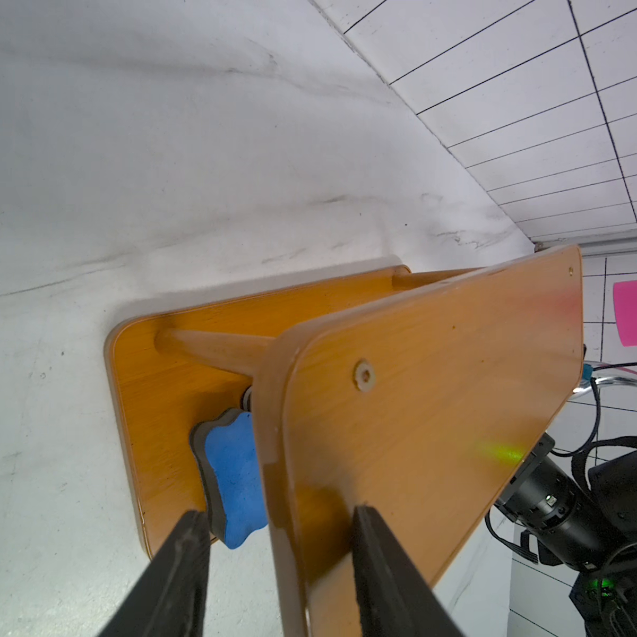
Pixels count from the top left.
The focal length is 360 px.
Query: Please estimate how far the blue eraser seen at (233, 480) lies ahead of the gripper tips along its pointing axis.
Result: 8.1cm
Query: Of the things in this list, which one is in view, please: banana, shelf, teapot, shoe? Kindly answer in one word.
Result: Shelf
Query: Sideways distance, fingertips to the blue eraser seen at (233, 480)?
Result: left 2.1cm
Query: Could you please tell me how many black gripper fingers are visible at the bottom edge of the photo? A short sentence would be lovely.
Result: There are two black gripper fingers at the bottom edge.
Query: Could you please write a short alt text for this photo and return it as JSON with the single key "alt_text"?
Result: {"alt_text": "A two-tier wooden shelf on a white marbled surface, with a blue and dark grey object on its lower board and black gripper fingers in the foreground."}
